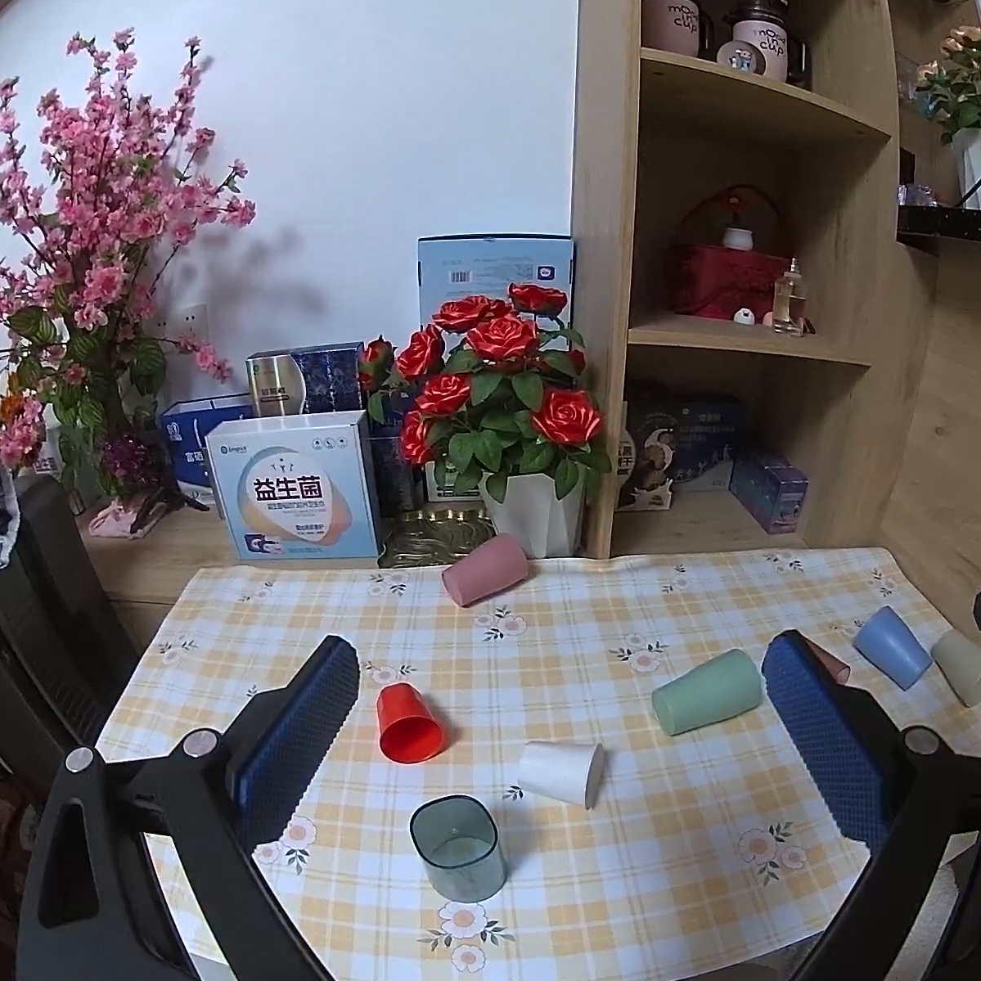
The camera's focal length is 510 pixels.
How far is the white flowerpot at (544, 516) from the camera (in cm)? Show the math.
Real size ≈ 13.2 cm
Edge pixels: (490, 516), (580, 516)
Apparent size = 580 - 490 = 90 px
Distance from the camera = focal length · real size / apparent size = 510 · 13.2 / 90 = 74.8 cm
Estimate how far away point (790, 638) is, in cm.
10.3
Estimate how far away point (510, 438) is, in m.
0.599
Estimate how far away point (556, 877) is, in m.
0.337
